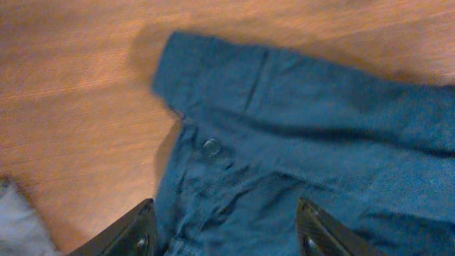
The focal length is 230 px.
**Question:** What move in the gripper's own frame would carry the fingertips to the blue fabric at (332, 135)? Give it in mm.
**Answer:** Right 109 mm, down 40 mm, forward 143 mm.

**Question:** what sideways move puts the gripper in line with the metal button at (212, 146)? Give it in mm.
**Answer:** Left 18 mm.

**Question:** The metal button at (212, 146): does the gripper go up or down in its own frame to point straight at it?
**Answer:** Down.

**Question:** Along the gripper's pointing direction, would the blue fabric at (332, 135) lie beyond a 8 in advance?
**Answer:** No.

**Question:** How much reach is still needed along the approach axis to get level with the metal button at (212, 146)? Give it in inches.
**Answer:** 6.0 in.

